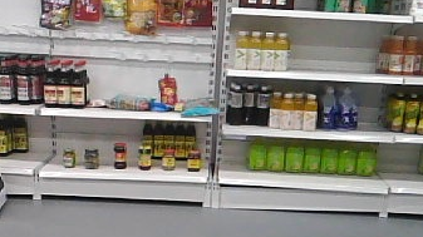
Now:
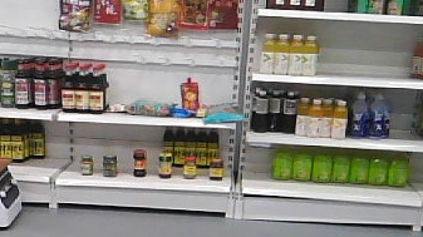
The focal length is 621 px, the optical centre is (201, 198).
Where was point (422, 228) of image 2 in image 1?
[388, 215]
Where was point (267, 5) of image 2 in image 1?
[241, 4]
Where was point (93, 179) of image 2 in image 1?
[75, 172]
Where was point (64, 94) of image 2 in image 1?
[46, 90]
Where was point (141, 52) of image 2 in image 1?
[120, 48]
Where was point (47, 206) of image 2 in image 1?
[30, 197]
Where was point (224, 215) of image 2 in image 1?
[201, 204]
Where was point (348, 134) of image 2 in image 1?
[318, 127]
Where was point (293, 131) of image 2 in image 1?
[266, 123]
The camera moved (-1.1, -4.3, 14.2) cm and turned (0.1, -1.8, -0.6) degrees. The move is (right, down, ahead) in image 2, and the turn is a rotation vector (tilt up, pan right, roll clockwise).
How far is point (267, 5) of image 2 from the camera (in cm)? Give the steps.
In image 1: (241, 4)
Lens distortion: small
With the camera's turn undone = (241, 4) rotated by (-0.1, 1.8, 0.6) degrees = (263, 5)
Shift in x = 263 - 267 = -4 px, too small to triangulate
Depth by eye ~ 289.2 cm
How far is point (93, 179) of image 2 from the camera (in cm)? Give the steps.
In image 1: (75, 172)
Lens distortion: small
With the camera's turn undone = (75, 172) rotated by (-0.1, 1.8, 0.6) degrees = (95, 172)
Shift in y = 172 - 179 = -7 px, too small to triangulate
Depth by eye ~ 308.5 cm
